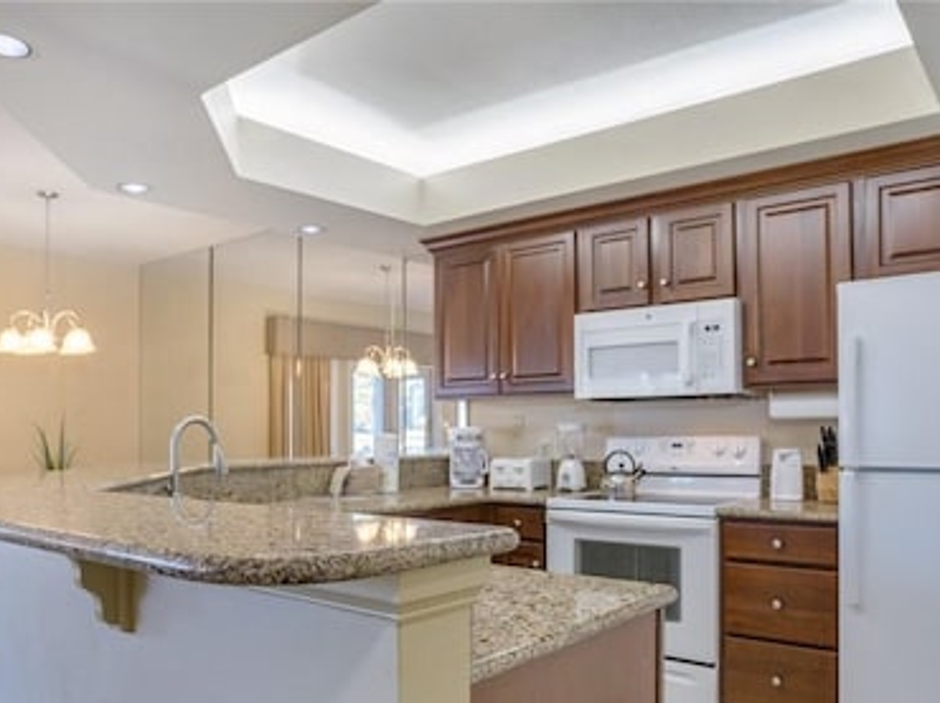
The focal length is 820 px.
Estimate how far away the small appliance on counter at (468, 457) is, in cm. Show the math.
Edge pixels: (467, 425), (468, 489)
Physical size ≈ 32.4 cm
Apparent size = √((468 - 467)² + (489 - 425)²) = 64 px
Distance = focal length · physical size / apparent size = 820 · 32.4 / 64 = 415.1 cm
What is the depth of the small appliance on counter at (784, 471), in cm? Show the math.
Edge pixels: (786, 447), (786, 502)
Physical size ≈ 22.3 cm
Apparent size = 502 - 447 = 55 px
Distance = focal length · physical size / apparent size = 820 · 22.3 / 55 = 332.5 cm
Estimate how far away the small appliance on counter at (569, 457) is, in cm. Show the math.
Edge pixels: (571, 421), (570, 492)
Physical size ≈ 35.3 cm
Apparent size = √((571 - 570)² + (492 - 421)²) = 71 px
Distance = focal length · physical size / apparent size = 820 · 35.3 / 71 = 407.7 cm
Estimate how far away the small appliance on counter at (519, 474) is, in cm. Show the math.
Edge pixels: (488, 474), (551, 474)
Physical size ≈ 31.0 cm
Apparent size = 551 - 488 = 63 px
Distance = focal length · physical size / apparent size = 820 · 31.0 / 63 = 403.5 cm
